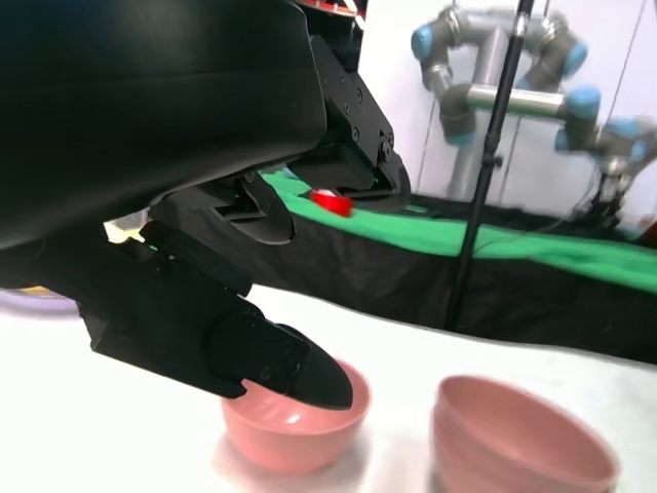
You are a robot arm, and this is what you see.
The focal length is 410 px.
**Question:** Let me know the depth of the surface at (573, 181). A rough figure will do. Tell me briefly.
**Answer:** Along the camera's viewing axis, the surface at (573, 181) is 6 ft out.

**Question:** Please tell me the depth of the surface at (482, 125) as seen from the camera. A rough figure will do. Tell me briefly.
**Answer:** In camera coordinates, the surface at (482, 125) has a depth of 6 ft.

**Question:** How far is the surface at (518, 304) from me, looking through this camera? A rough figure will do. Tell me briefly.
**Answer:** The depth of the surface at (518, 304) is 3 ft.

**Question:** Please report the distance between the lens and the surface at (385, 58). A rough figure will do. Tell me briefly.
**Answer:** Along the camera's viewing axis, the surface at (385, 58) is 7 ft out.

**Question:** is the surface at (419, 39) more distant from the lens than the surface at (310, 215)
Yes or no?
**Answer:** yes

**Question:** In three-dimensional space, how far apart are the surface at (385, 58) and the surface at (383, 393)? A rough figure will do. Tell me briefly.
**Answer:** The straight-line distance between the surface at (385, 58) and the surface at (383, 393) is 6 ft.

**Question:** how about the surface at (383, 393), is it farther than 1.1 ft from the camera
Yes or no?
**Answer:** yes

